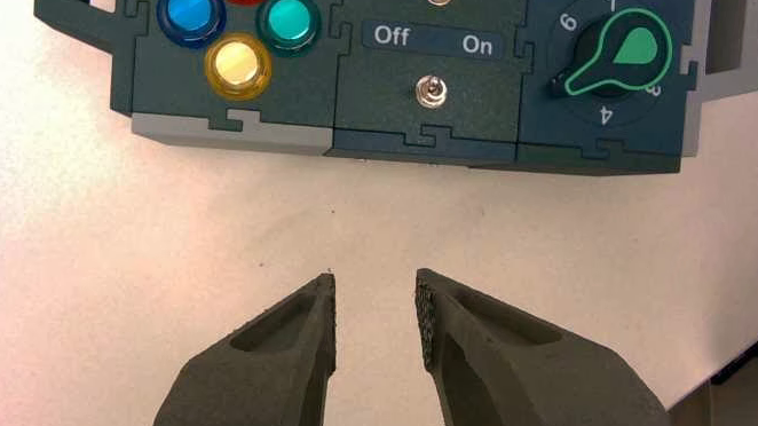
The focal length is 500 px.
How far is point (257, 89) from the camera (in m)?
0.246
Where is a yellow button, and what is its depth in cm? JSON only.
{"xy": [238, 60], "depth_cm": 23.9}
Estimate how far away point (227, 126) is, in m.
0.248
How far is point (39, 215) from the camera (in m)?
0.319
